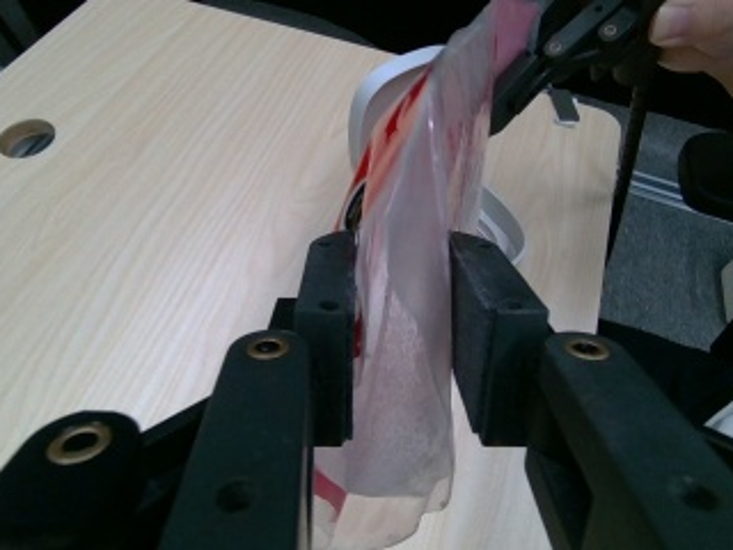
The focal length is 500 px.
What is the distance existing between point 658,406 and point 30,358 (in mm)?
388

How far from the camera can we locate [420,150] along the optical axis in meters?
0.095

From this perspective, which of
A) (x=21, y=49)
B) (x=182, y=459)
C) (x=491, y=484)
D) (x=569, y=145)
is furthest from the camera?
(x=21, y=49)

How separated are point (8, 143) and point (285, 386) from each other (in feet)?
1.664

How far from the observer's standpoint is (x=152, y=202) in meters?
0.415

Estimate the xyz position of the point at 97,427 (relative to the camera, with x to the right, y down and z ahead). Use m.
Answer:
(-0.034, 0.019, 0.062)

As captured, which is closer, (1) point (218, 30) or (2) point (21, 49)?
(1) point (218, 30)

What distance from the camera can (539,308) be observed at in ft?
0.267

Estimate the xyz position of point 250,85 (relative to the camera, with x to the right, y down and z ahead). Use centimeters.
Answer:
(-11.5, -18.8, 49.5)

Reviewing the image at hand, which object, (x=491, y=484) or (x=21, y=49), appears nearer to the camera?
(x=491, y=484)

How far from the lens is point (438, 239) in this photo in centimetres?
9.8

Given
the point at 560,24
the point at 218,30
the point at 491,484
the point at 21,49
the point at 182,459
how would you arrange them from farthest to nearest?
the point at 21,49 → the point at 218,30 → the point at 491,484 → the point at 560,24 → the point at 182,459

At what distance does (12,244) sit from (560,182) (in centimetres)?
45.9

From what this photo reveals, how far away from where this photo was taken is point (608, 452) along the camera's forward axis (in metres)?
0.056

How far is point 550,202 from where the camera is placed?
43.2cm

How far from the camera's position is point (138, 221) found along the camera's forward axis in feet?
1.329

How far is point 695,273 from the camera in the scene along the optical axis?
115.1cm

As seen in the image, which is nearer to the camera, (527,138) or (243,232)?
(243,232)

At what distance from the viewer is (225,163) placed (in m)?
0.440

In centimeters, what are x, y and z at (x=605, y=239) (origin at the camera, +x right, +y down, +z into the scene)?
(20.1, -3.0, 41.5)

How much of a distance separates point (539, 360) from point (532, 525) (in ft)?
0.887

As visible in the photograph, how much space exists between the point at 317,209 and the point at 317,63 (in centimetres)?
19.4

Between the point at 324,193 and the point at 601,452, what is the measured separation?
15.16 inches
